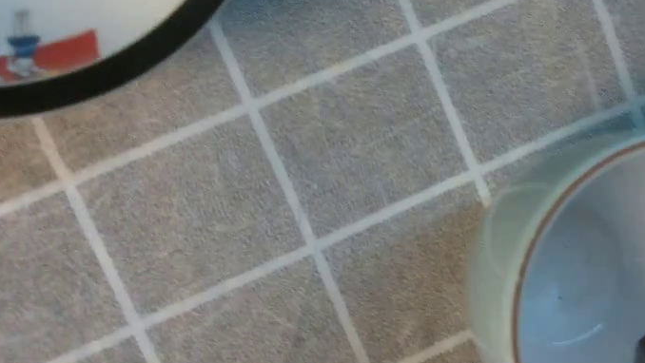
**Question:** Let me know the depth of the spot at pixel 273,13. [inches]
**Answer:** 8.5 in

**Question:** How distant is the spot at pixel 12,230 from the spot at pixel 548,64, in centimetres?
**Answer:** 14.0 cm

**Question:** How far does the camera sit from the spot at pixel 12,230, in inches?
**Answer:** 8.3 in

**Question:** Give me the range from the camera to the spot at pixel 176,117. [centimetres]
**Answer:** 21.4 cm

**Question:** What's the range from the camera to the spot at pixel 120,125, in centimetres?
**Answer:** 21.3 cm

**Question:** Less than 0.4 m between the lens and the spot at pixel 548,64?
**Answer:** yes

